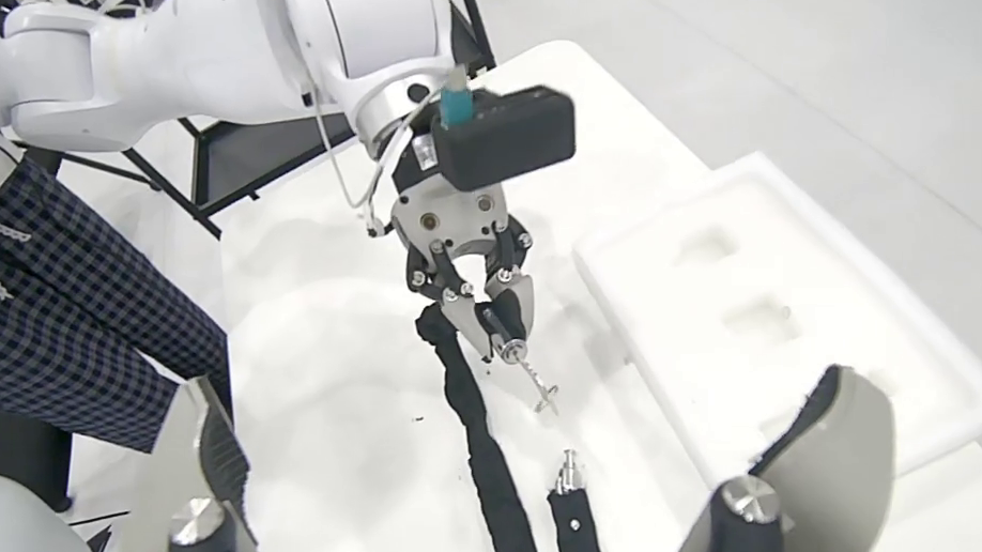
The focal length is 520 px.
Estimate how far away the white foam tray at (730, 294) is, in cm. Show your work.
Actual size ≈ 21.2 cm
Opposite edges: (662, 409), (890, 272)
Apparent size = √((890 − 662)² + (409 − 272)²) = 266 px
Depth = focal length × actual size ÷ apparent size = 520 × 21.2 ÷ 266 = 41.4 cm
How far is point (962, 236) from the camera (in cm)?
103.0
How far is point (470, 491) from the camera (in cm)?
45.9
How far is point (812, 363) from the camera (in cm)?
39.3
